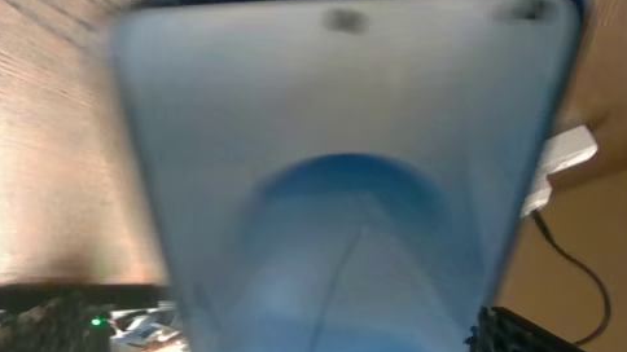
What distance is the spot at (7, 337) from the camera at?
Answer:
The image puts the spot at (7, 337) at a depth of 69 millimeters.
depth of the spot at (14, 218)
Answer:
The camera is separated from the spot at (14, 218) by 258 millimeters.
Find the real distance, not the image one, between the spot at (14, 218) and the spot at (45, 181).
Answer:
The spot at (14, 218) and the spot at (45, 181) are 54 millimeters apart.
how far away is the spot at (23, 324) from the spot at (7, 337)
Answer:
A string stretched from the spot at (7, 337) to the spot at (23, 324) would measure 4 millimeters.
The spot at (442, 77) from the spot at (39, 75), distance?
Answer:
The spot at (442, 77) and the spot at (39, 75) are 159 millimeters apart.
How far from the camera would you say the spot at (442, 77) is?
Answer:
Looking through the camera, the spot at (442, 77) is about 64 millimeters away.
